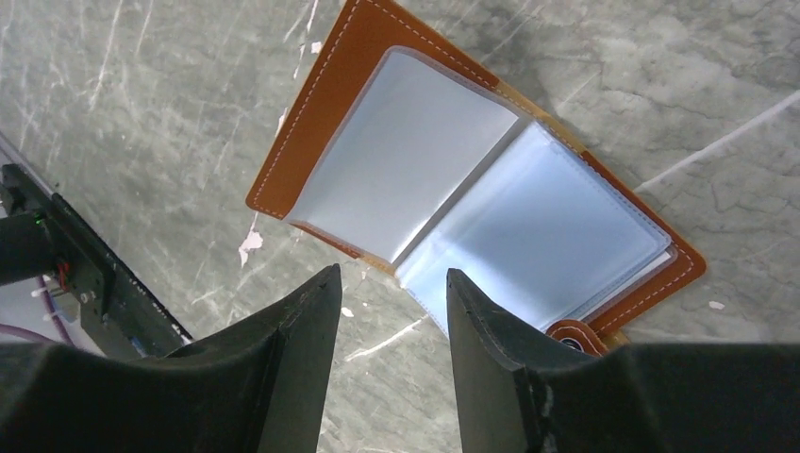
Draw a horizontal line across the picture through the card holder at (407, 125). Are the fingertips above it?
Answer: No
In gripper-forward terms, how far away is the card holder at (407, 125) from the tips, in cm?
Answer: 5
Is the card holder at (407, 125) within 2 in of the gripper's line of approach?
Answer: Yes
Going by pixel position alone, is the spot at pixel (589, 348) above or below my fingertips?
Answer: Below
